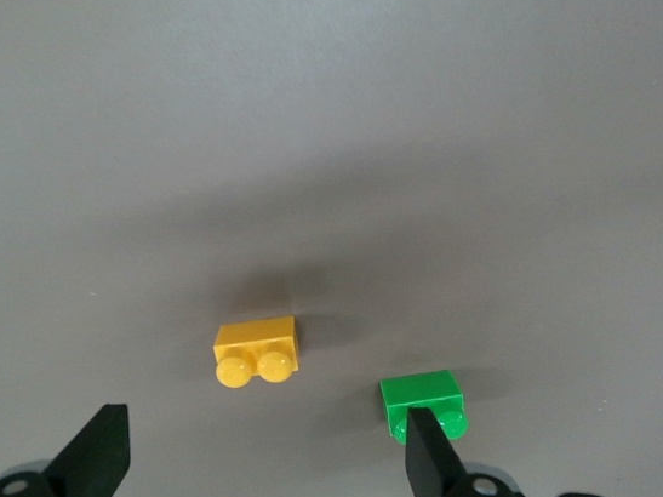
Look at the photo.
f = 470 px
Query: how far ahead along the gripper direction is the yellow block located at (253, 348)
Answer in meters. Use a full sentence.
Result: The approach-axis offset between the TCP and the yellow block located at (253, 348) is 0.193 meters.
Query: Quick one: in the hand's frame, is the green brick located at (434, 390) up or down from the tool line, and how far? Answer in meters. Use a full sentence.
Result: For the arm to point straight at the green brick located at (434, 390), its up/down shift in the gripper's own frame is 0.084 meters down.
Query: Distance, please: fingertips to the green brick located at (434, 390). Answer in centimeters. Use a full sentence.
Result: The green brick located at (434, 390) lies roughly 26.5 centimeters from the fingertips.
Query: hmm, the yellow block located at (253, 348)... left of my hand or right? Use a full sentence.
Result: To bring the tool in line with the yellow block located at (253, 348), nudge it left.
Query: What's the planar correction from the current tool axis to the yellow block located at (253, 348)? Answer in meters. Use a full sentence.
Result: The alignment correction needed for the yellow block located at (253, 348) in the tool frame is 0.025 meters left and 0.038 meters down.
